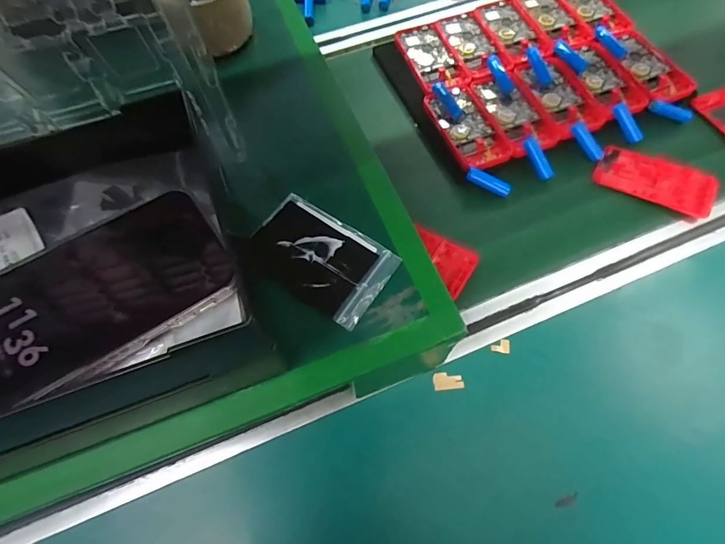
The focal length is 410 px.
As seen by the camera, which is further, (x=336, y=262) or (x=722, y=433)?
(x=722, y=433)

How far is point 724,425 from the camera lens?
14.81 inches

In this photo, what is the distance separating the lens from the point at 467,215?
1.507ft

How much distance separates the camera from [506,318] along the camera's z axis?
0.41 metres

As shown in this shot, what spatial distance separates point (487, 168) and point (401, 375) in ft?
0.84

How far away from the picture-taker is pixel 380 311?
0.31m

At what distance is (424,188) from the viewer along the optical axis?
0.47 metres

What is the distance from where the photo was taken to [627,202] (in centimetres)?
47.0

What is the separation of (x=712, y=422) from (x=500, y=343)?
7.90 inches

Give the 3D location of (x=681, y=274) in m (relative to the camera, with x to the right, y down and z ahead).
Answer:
(0.334, 0.003, 0.433)

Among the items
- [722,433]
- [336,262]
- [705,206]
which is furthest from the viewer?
[705,206]

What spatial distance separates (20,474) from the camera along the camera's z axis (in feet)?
0.85

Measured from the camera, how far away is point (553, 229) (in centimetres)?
46.1

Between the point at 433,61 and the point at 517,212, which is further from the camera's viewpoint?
the point at 433,61

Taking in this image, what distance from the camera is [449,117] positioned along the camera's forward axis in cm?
50.5

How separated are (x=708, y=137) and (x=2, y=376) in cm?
69.7

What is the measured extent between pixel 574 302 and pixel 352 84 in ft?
1.23

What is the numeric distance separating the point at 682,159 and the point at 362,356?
46.3 cm

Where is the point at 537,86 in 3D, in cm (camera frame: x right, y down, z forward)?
(22.0, -23.4, 52.1)

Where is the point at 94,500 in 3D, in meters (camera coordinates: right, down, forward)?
(-0.226, 0.193, 0.349)

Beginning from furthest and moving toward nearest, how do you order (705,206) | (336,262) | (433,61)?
(433,61) > (705,206) > (336,262)

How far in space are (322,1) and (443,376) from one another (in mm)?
566

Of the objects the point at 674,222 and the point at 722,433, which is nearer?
the point at 722,433
